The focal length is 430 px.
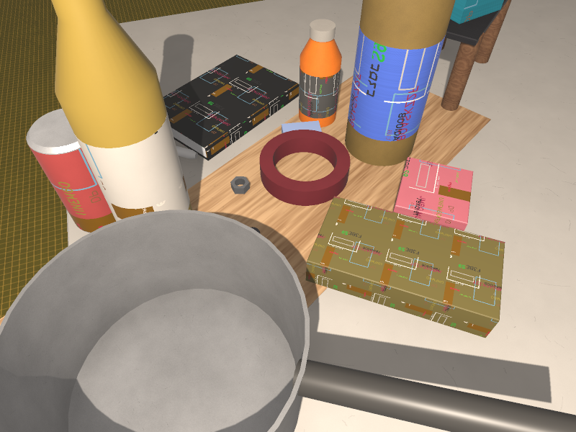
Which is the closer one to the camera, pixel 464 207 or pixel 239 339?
pixel 239 339

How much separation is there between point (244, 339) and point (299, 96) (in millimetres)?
330

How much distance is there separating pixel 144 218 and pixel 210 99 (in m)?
0.305

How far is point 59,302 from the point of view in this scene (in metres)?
0.330

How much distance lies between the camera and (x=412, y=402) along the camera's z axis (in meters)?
0.239

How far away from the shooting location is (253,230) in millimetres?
330

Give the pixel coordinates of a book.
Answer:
[226,104]

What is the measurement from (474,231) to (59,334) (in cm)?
41.2

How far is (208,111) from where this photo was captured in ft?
1.901

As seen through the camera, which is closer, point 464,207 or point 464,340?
point 464,340

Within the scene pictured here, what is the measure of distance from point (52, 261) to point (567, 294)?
0.459 meters

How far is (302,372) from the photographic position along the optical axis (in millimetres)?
260

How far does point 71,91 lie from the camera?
0.307m

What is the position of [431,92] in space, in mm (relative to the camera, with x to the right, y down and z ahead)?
(212, -182, 642)

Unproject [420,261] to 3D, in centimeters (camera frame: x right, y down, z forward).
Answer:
(12.3, 4.3, 40.6)

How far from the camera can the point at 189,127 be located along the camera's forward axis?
1.834 ft

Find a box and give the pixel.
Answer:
(435,193)

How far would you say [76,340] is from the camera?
0.362m

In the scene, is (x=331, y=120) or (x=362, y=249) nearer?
(x=362, y=249)
